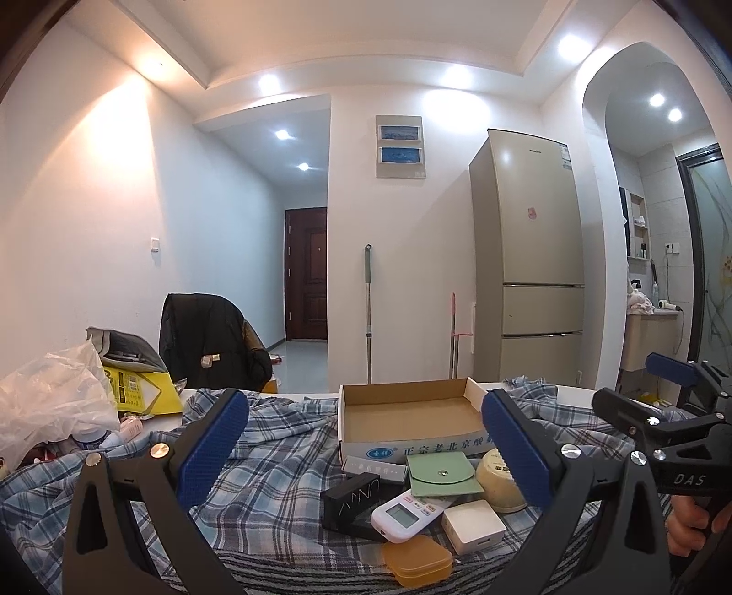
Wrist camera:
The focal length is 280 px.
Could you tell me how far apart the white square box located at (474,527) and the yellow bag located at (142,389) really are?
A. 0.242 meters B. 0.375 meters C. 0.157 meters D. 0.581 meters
D. 0.581 meters

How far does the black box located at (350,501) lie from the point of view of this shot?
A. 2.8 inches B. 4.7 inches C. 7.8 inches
C. 7.8 inches

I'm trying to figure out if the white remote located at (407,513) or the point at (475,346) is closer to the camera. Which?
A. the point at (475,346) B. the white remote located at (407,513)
B. the white remote located at (407,513)

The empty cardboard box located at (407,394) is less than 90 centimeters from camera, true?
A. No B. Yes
B. Yes

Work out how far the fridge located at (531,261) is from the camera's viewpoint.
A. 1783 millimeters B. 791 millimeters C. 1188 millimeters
C. 1188 millimeters

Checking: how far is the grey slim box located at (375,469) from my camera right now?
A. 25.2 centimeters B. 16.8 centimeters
A. 25.2 centimeters

